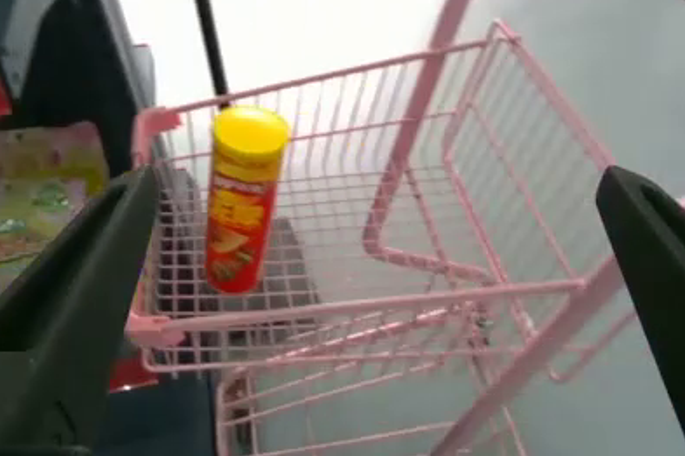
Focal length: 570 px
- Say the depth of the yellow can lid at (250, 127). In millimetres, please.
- Estimated at 504 millimetres.
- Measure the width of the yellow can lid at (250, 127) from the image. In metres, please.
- About 0.065 metres, judging by the image.
